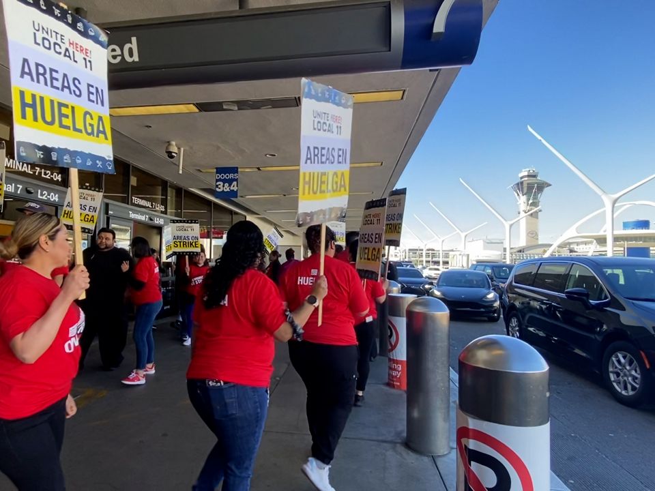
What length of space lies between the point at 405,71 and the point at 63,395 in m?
4.60

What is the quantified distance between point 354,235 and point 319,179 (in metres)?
2.38

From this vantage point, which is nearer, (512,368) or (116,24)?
(512,368)

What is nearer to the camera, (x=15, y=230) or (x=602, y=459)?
(x=15, y=230)

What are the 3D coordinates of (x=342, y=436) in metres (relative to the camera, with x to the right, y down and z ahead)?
(0.13, 1.83, 4.07)

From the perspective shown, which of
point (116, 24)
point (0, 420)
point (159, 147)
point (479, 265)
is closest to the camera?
point (0, 420)

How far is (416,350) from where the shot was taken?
152 inches

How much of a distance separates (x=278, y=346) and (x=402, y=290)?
813cm

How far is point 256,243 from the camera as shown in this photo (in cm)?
229

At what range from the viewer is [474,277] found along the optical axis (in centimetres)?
1350

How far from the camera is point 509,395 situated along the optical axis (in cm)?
198

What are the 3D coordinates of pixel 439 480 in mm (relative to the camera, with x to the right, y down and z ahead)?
(842, 1796, 3307)

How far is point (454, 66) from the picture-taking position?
3040mm

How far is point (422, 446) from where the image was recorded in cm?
374

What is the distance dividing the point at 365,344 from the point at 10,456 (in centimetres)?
369

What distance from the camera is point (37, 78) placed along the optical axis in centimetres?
193

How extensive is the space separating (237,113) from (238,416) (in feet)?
17.0

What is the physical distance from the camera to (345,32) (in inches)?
114

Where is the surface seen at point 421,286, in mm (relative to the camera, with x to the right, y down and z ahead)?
(3138, 1386, 14515)

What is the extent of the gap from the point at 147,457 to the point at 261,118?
493 cm

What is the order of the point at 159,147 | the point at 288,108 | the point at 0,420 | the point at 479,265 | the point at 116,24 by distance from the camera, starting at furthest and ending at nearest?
the point at 479,265 → the point at 159,147 → the point at 288,108 → the point at 116,24 → the point at 0,420

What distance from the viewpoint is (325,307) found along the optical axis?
3229 millimetres
